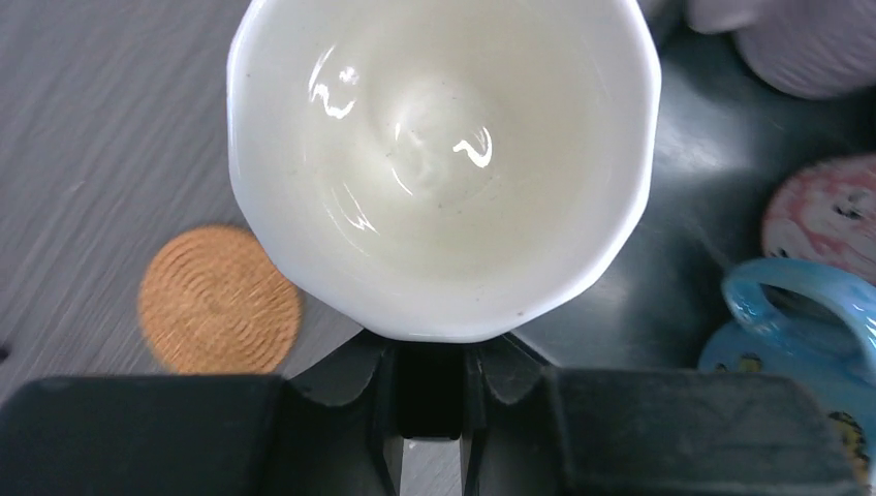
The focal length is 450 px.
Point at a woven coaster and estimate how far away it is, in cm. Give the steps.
Position in the image: (217, 304)
Opposite edges: (138, 299), (301, 299)
Size in pixels = 301 − 138 = 163 px
Real size ≈ 9.9 cm
Distance = focal length × real size / size in pixels = 450 × 9.9 / 163 = 27.3 cm
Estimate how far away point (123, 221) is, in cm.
26.5
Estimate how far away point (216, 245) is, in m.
0.261
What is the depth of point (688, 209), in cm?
26.0
